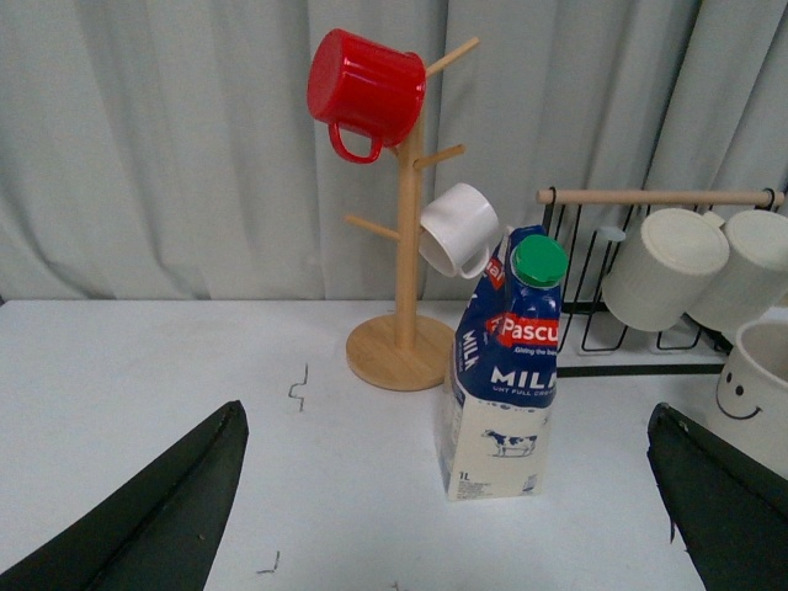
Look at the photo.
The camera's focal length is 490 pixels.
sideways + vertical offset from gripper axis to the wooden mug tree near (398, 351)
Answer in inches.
The gripper should go 0.1 inches to the left and 9.2 inches down.
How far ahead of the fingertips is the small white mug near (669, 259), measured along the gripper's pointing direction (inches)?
11.8 inches.
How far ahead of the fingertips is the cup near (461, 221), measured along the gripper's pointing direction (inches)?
14.2 inches.
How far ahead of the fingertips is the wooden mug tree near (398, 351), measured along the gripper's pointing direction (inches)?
13.7 inches.
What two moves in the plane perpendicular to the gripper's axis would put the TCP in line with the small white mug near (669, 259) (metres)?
Aligning the claw with the small white mug near (669, 259) in gripper coordinates takes 0.226 metres to the right and 0.106 metres down.
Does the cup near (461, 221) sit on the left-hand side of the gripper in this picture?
no
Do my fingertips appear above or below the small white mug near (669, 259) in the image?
In the image, the fingertips are below the small white mug near (669, 259).
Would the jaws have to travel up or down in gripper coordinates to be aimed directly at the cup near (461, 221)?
To aim directly at the cup near (461, 221), the end effector must shift, in its own frame, down.
